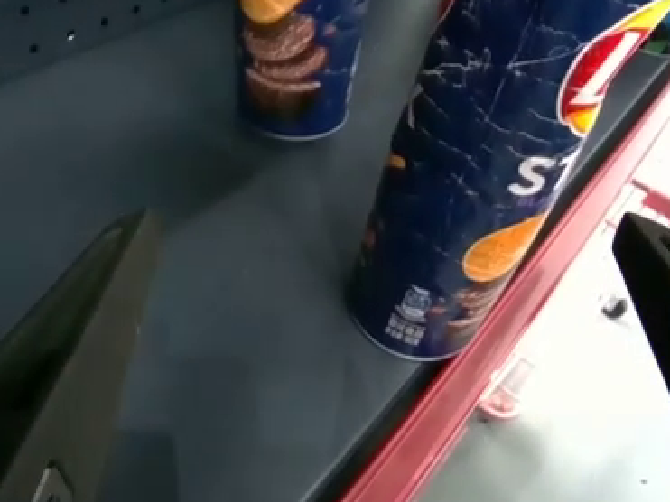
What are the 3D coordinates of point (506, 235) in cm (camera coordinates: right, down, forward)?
(6.3, -0.6, 21.6)

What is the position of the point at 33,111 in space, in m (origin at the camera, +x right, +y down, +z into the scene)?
(-0.185, -0.086, 0.363)

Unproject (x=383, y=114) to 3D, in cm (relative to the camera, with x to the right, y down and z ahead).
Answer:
(3.3, -9.0, 39.1)

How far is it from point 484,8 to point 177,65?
0.282 m

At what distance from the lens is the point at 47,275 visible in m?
0.276

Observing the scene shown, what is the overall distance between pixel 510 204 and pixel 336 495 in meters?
0.134

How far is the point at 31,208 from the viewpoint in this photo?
0.304 m

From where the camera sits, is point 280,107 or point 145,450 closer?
point 145,450

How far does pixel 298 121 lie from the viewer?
0.342 m

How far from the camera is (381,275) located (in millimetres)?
254

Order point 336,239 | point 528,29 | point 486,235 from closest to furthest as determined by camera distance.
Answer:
point 528,29 → point 486,235 → point 336,239

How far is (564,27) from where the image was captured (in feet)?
0.521

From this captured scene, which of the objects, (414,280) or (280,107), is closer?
(414,280)

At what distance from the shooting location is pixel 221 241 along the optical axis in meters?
0.305

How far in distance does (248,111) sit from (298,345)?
6.01 inches

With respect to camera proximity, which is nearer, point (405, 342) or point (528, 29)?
point (528, 29)

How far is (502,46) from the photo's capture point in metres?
0.170

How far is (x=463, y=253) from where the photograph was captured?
0.731 feet

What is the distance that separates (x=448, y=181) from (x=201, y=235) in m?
0.149

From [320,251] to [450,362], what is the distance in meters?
0.089

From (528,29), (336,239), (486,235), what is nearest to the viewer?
(528,29)

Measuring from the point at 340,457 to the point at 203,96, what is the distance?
24.7cm

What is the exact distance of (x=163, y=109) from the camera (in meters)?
0.370
